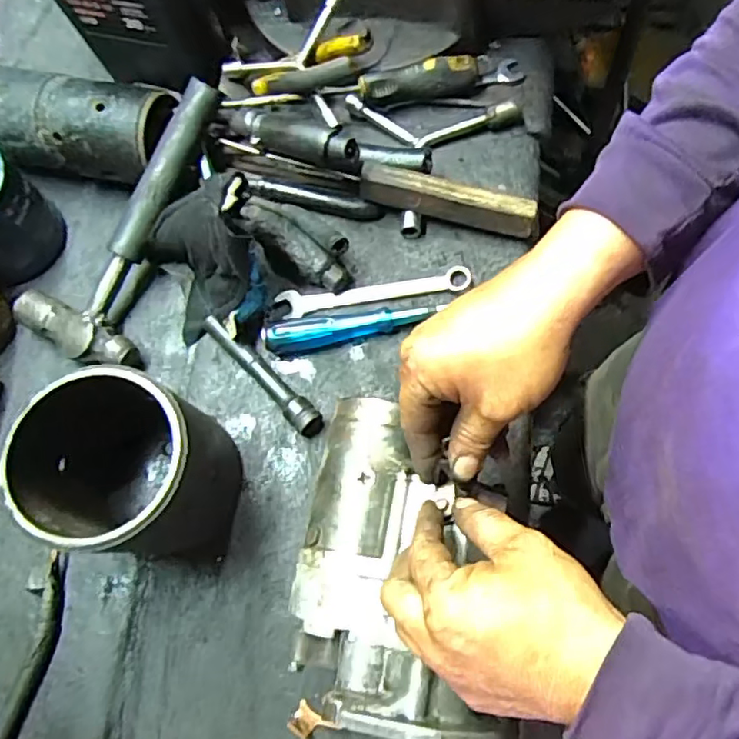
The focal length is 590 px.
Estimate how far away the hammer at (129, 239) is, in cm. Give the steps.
Edges: (193, 80), (106, 362)
Real size across the line of sight ≈ 24.1 cm
Apparent size = √((193 − 106)² + (362 − 80)²) = 295 px
Distance = focal length × real size / apparent size = 590 × 24.1 / 295 = 48.2 cm
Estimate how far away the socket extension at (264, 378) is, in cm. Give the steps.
Edges: (205, 319), (320, 434)
Real size across the line of sight ≈ 13.3 cm
Apparent size = √((320 − 205)² + (434 − 319)²) = 163 px
Distance = focal length × real size / apparent size = 590 × 13.3 / 163 = 48.1 cm
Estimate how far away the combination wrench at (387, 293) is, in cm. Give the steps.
Edges: (281, 306), (474, 277)
Real size across the line of sight ≈ 16.7 cm
Apparent size = √((474 − 281)² + (306 − 277)²) = 195 px
Distance = focal length × real size / apparent size = 590 × 16.7 / 195 = 50.5 cm
